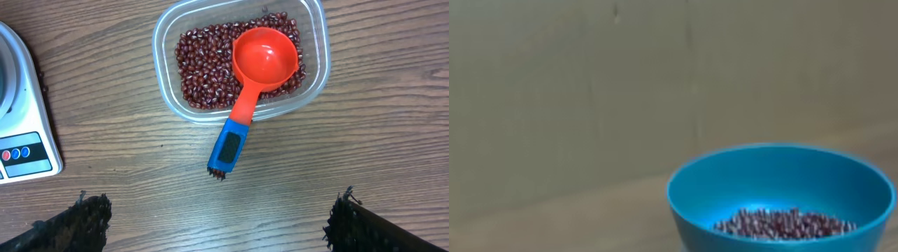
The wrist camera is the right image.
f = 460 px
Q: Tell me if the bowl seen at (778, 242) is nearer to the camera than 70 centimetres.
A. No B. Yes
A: B
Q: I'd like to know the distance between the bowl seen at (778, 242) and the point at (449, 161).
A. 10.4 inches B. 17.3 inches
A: B
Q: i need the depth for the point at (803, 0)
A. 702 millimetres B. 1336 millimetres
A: A
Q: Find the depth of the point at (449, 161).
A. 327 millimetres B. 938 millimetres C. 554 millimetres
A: C
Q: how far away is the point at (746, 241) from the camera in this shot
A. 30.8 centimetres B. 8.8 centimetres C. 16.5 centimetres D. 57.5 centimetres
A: A
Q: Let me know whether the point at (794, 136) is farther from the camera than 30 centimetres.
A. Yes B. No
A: A
